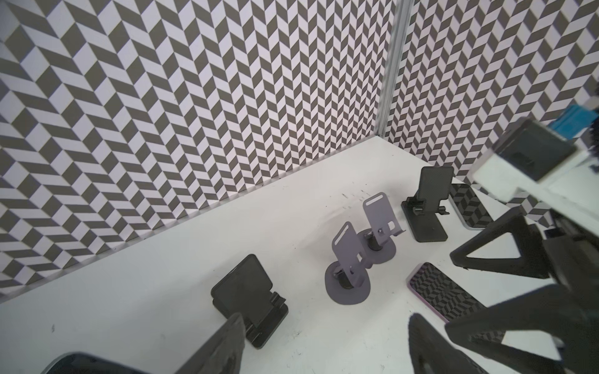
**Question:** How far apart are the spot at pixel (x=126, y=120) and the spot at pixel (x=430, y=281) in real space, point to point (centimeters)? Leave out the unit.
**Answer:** 59.3

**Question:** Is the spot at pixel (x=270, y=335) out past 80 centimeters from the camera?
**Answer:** no

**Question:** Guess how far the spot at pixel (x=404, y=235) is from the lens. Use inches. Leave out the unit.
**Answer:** 18.2

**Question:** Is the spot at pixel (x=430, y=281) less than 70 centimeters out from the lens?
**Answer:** yes

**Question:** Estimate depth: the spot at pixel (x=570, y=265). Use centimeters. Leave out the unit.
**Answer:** 12.5

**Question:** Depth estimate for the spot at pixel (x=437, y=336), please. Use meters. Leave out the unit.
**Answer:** 0.077

